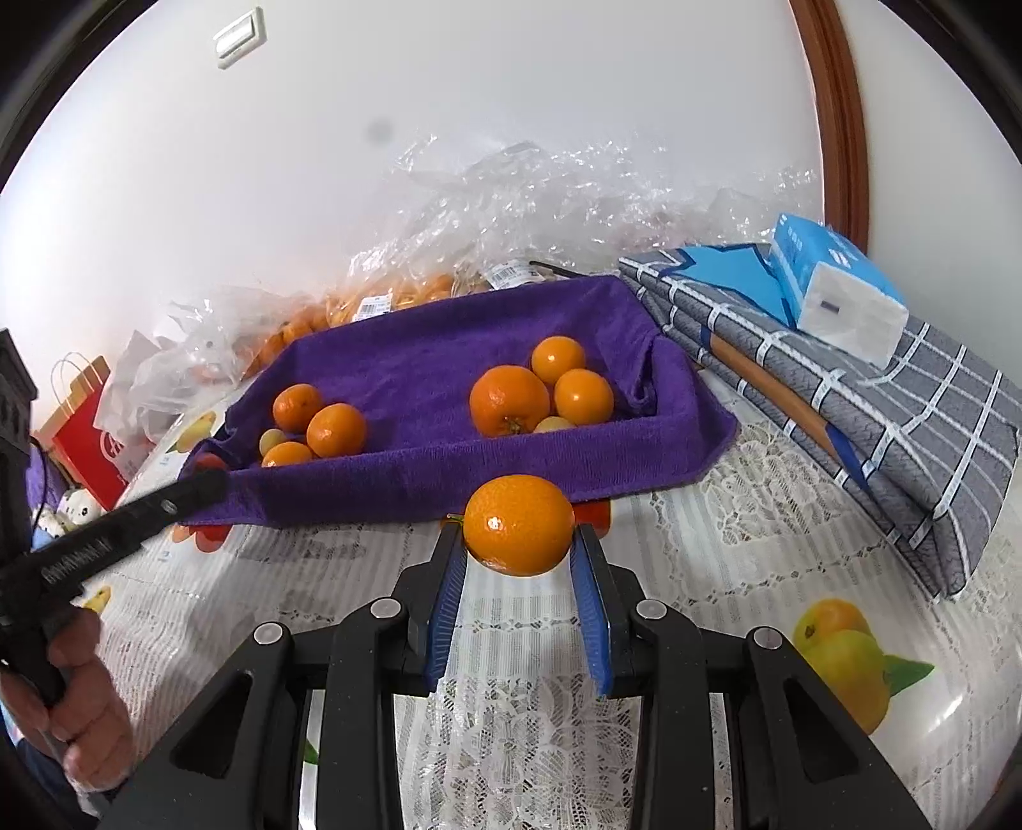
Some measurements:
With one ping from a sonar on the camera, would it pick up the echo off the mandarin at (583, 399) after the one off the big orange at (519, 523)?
Yes
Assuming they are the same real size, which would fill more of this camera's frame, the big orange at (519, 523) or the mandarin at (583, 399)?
The big orange
